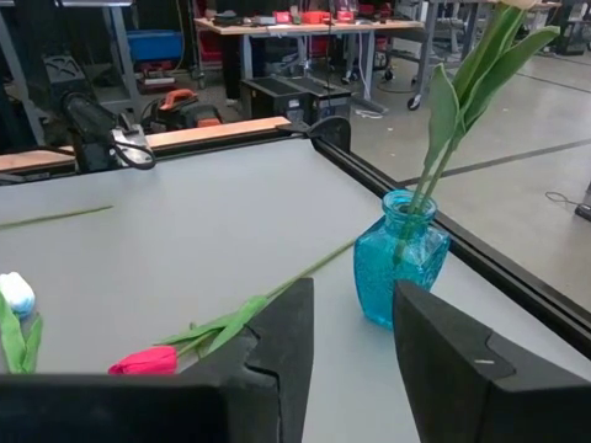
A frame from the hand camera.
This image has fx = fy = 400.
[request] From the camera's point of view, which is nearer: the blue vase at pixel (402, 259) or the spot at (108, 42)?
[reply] The blue vase at pixel (402, 259).
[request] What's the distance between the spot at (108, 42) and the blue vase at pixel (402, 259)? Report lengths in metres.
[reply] 3.30 metres.
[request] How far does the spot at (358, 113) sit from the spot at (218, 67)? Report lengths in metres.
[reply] 1.43 metres.
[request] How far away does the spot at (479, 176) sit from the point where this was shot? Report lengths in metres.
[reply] 2.49 metres.
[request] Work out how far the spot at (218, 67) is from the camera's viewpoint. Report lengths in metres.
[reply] 3.83 metres.
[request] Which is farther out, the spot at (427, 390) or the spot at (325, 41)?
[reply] The spot at (325, 41).
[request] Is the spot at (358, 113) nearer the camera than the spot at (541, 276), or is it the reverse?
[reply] The spot at (541, 276).
